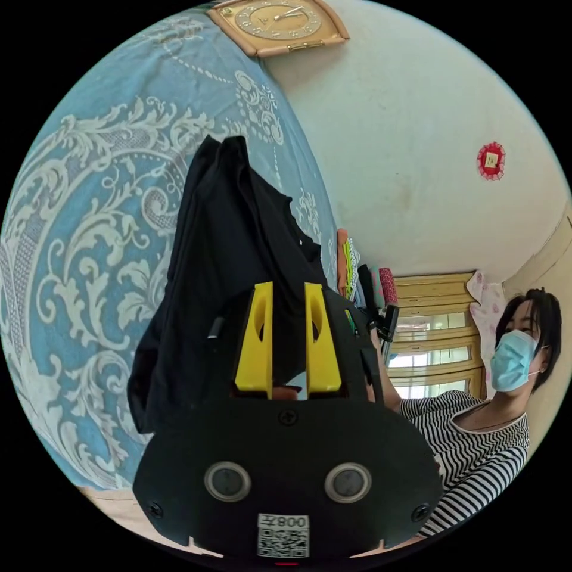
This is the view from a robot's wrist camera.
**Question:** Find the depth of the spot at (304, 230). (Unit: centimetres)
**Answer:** 48.3

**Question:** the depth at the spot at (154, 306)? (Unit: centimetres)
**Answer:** 11.1

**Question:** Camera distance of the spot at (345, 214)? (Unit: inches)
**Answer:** 40.6

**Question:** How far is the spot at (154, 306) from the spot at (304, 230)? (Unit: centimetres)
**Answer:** 44.9

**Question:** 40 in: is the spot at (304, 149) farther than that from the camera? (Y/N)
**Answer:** N

